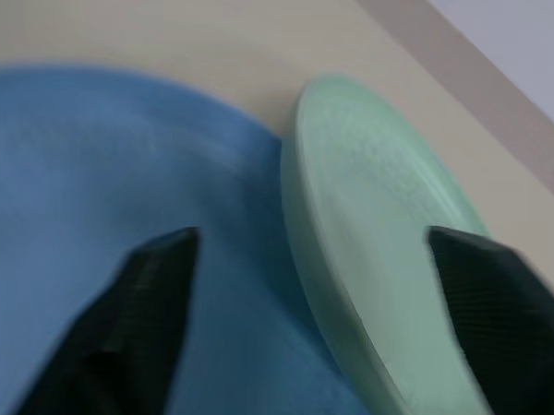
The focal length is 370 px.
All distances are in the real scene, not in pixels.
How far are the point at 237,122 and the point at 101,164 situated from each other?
0.202 feet

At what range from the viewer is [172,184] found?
14.3 cm

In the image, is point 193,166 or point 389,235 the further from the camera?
point 389,235

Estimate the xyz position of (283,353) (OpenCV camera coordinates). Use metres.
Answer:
(0.002, 0.053, 0.131)

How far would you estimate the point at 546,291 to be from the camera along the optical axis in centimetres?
6.6

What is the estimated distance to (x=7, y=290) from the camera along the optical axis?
100 millimetres

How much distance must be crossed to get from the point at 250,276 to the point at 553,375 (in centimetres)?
9.8

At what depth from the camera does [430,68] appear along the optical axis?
1.241ft

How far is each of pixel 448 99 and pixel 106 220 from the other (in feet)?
1.14

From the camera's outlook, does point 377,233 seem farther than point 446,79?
No

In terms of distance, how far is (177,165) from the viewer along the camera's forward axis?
0.15 m

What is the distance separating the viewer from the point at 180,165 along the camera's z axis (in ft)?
0.48

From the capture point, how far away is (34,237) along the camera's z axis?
0.11m

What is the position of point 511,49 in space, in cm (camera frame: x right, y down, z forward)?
(30.9, -20.9, 47.2)

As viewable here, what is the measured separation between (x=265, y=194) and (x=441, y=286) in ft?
0.29

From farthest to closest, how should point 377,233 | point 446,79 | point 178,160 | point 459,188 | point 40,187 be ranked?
point 446,79 > point 459,188 > point 377,233 > point 178,160 > point 40,187

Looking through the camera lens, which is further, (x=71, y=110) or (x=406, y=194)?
(x=406, y=194)

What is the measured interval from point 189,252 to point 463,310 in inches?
2.65

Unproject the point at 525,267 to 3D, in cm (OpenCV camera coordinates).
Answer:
(5.0, 1.2, 7.2)

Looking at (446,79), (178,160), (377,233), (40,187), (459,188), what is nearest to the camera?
(40,187)

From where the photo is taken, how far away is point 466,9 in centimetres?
47.7

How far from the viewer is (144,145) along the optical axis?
5.62 inches

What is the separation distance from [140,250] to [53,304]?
4.8 cm
